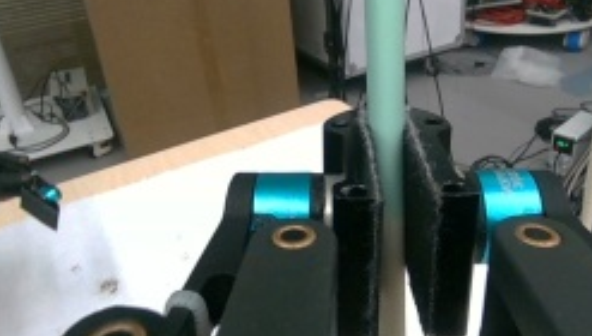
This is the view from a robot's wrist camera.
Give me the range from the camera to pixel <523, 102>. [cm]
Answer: I'd say 219.7 cm.
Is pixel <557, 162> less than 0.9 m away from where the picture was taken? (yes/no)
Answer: no
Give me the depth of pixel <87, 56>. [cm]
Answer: 251.4 cm or so.
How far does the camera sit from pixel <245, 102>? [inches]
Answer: Looks like 83.9 in.
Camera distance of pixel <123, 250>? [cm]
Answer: Its depth is about 55.0 cm.
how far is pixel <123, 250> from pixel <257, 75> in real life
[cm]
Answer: ~161.6 cm
